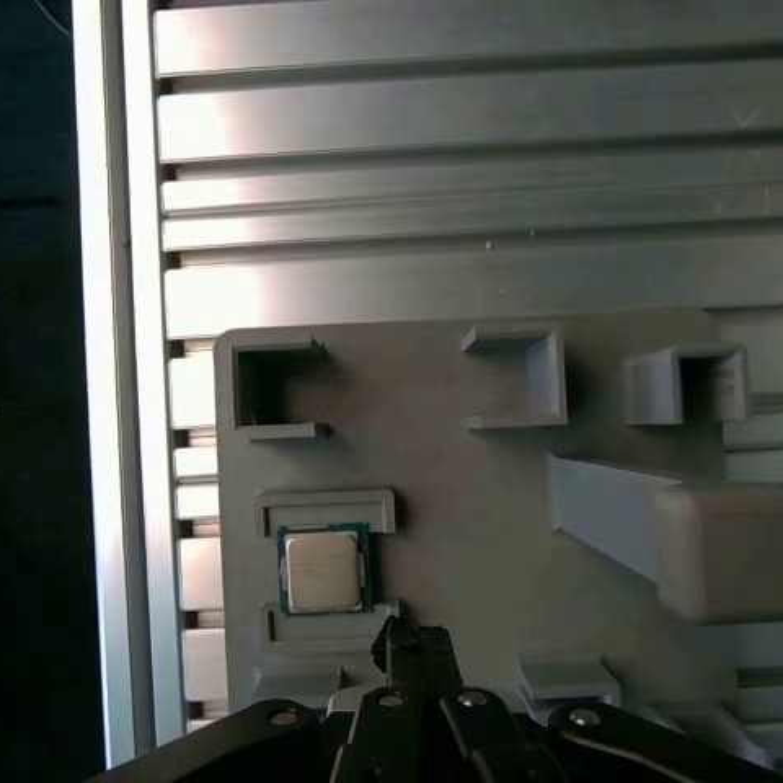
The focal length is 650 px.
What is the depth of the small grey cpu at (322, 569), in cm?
26.7
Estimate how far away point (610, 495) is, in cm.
20.8
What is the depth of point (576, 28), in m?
0.290
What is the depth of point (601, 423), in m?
0.278
